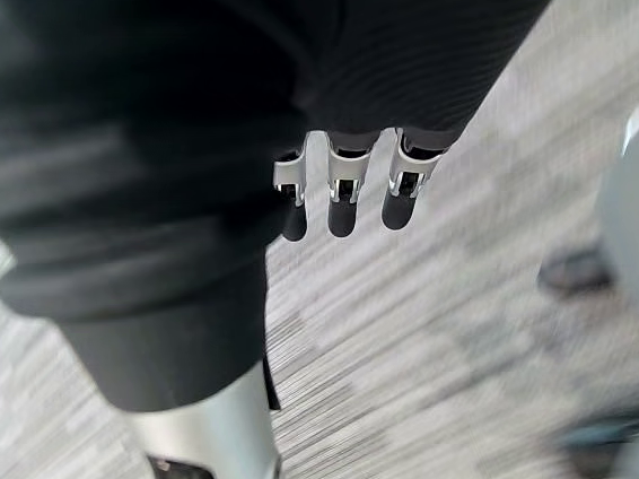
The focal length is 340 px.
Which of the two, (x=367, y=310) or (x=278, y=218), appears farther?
(x=367, y=310)

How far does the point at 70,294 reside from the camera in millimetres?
48

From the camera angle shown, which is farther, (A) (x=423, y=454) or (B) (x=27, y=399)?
(B) (x=27, y=399)

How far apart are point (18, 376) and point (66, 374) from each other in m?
0.297

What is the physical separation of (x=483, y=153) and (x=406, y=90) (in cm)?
56.1

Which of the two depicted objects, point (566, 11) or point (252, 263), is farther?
point (566, 11)

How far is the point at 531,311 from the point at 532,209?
0.156 meters

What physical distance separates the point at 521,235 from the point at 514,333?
154mm

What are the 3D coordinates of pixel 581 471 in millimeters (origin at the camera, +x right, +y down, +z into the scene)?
(380, 336, 472)

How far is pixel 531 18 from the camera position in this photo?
0.071m

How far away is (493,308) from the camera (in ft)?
1.780

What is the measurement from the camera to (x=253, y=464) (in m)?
0.074

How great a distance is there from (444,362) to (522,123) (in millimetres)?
402

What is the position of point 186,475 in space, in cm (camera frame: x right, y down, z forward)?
(-2.7, 4.8, 6.6)

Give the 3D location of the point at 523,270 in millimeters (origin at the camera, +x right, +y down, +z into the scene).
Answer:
(317, 49, 530)

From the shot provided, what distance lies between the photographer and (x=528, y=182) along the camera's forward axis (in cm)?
53.7

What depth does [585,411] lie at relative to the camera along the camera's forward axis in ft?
1.577

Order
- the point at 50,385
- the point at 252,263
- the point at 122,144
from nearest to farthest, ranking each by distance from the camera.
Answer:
1. the point at 122,144
2. the point at 252,263
3. the point at 50,385

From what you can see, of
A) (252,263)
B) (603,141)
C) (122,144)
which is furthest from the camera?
(603,141)

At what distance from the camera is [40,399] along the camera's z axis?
3.519 ft

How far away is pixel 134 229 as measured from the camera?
0.154 ft

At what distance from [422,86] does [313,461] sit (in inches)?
29.53

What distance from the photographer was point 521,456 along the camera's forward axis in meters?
0.509
